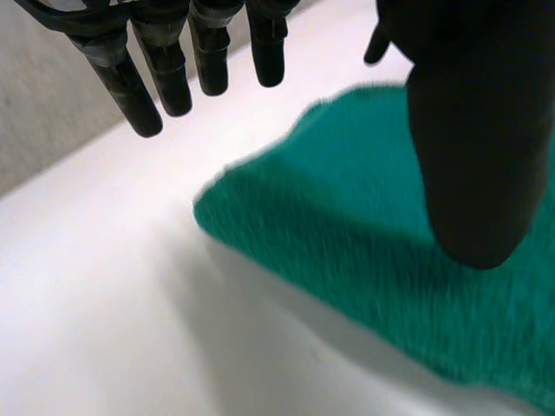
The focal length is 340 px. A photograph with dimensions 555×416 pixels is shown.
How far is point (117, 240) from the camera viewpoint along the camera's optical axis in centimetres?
29.7

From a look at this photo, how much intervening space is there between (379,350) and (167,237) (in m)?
0.183

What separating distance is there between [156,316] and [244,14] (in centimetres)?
57.9

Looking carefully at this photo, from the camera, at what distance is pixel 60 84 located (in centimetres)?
49.0

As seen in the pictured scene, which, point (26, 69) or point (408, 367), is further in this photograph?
point (26, 69)

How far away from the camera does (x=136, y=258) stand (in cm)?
26.9

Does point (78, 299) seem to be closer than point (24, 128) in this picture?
Yes

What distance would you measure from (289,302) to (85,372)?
13.4 cm

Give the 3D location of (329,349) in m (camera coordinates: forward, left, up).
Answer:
(0.168, -0.025, -0.069)

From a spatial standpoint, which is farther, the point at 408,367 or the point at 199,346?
the point at 199,346

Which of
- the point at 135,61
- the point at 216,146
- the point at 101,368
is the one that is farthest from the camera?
the point at 135,61

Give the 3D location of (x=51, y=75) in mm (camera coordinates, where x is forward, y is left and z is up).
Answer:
(480, 323, 193)

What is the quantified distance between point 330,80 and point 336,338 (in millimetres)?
294

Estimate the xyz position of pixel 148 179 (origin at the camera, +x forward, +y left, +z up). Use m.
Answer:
(0.359, 0.137, 0.033)

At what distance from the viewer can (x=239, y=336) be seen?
18.9 cm

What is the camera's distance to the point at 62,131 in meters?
0.512

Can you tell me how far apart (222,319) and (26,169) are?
474mm

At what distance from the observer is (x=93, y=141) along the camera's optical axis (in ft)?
1.750

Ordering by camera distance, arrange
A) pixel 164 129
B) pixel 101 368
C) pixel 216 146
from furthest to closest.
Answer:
pixel 164 129 → pixel 216 146 → pixel 101 368

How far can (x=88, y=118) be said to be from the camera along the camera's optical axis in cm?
52.6

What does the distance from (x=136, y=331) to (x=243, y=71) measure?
414 millimetres

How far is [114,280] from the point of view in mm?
259

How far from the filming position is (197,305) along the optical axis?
21.4cm
